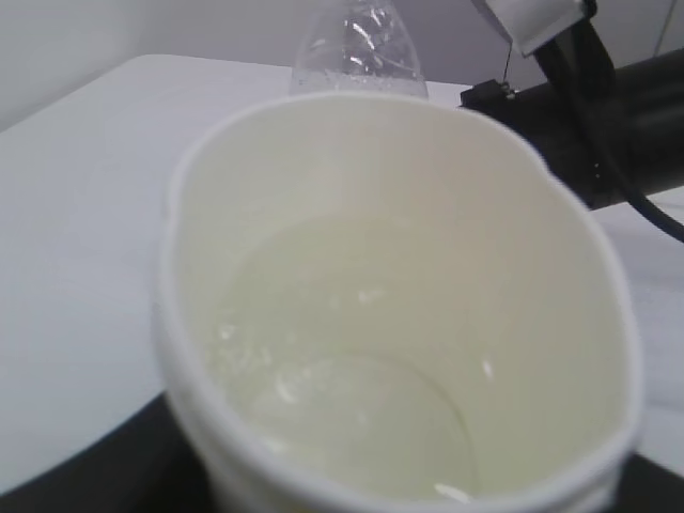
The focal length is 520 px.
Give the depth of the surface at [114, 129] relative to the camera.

The surface at [114, 129] sits about 43.2 centimeters away.

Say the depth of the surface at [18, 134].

Estimated at 42.4 centimeters.

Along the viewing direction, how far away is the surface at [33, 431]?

21.6 centimeters.

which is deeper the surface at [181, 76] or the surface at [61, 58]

My answer is the surface at [181, 76].

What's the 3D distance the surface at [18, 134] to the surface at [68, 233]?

It comes to 16.0 centimeters.

